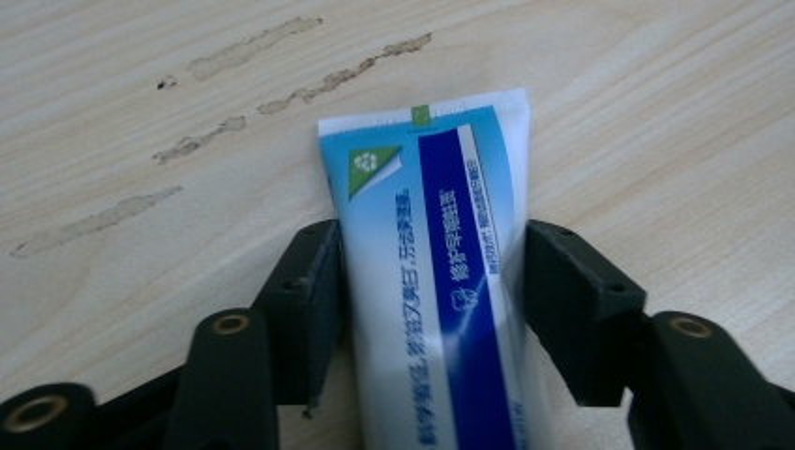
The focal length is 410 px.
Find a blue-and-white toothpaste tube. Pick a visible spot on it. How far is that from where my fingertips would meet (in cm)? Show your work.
Where the fingertips would meet: at (432, 252), depth ≈ 11.4 cm
Blue-and-white toothpaste tube: at (426, 164), depth ≈ 9.1 cm
Ahead = object depth - fingertip depth = 9.1 - 11.4 = -2.3 cm
Right of the fingertips ≈ -0.3 cm
Down from the fingertips ≈ -2.1 cm
Total distance = √(ahead² + right² + down²) = √((-2.3)² + (-0.3)² + (-2.1)²) = 3.1 cm
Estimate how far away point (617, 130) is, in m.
0.123
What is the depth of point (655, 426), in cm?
6.2
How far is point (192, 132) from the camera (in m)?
0.123
